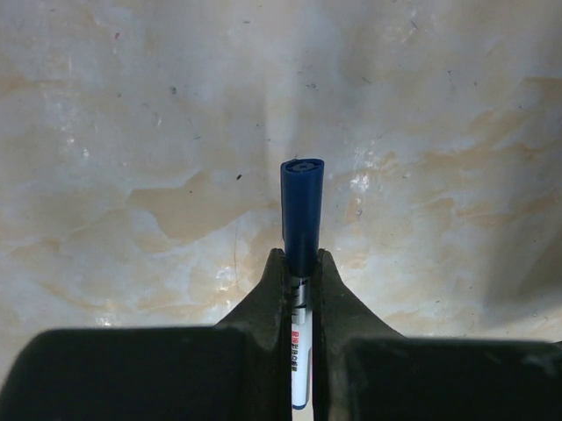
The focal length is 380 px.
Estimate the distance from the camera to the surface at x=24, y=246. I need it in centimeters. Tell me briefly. Close to 15.1 centimeters.
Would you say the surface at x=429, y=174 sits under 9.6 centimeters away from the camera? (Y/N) N
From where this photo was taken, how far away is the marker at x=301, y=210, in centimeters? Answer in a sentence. I'd estimate 10.9 centimeters.
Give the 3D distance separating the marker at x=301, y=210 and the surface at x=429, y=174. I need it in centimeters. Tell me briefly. approx 7.1 centimeters
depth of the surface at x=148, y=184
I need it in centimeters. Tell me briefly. Looks like 14.2 centimeters.
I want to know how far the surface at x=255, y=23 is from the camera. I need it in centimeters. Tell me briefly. Roughly 11.6 centimeters.
